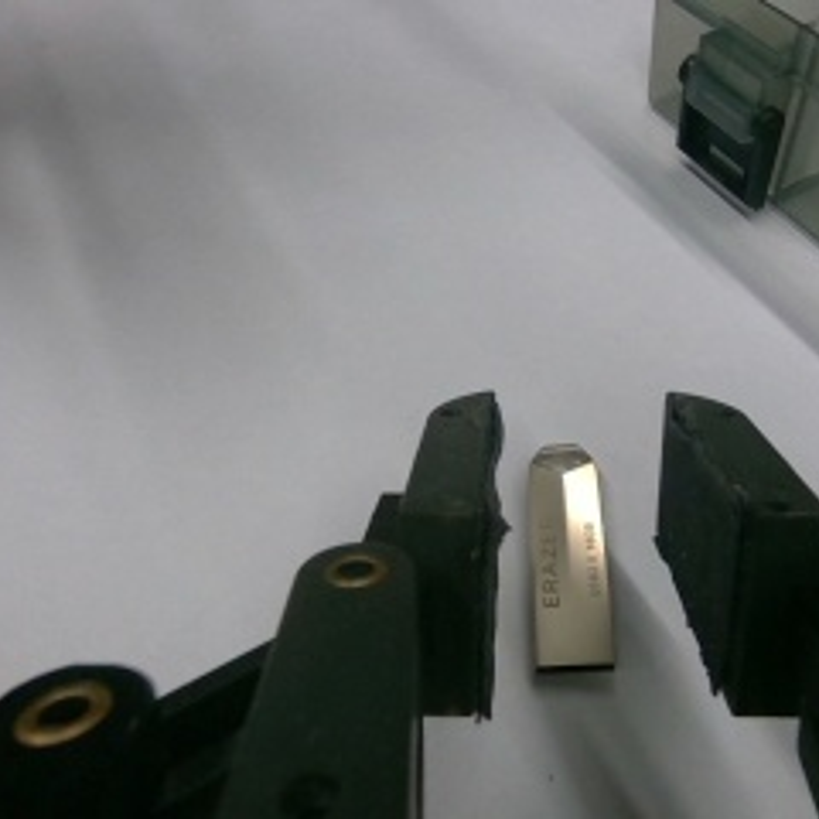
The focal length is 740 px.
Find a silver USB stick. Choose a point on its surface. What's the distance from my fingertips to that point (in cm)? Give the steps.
Where the fingertips would meet: pixel (576, 451), depth ≈ 11.2 cm
Silver USB stick: pixel (571, 557), depth ≈ 11.9 cm
Forward = object depth - fingertip depth = 11.9 - 11.2 = 0.7 cm
Right of the fingertips ≈ 0.0 cm
Down from the fingertips ≈ 1.8 cm
Distance = √(forward² + right² + down²) = √(0.7² + 0.0² + 1.8²) = 1.9 cm
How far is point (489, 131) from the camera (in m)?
0.189
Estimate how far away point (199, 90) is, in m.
0.209
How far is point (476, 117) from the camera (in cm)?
19.4
